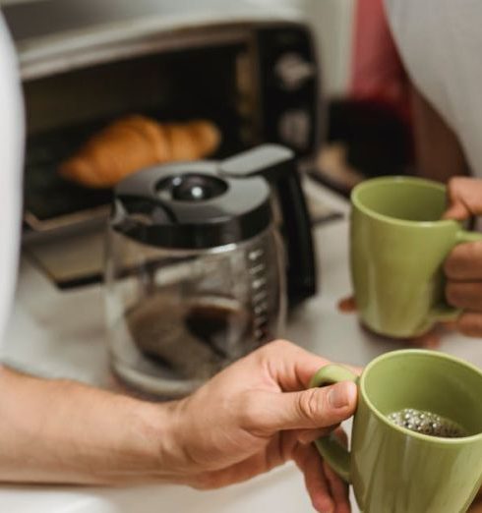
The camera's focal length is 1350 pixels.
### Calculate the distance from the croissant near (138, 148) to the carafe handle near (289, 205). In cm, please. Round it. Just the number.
25

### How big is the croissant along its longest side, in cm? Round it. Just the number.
16

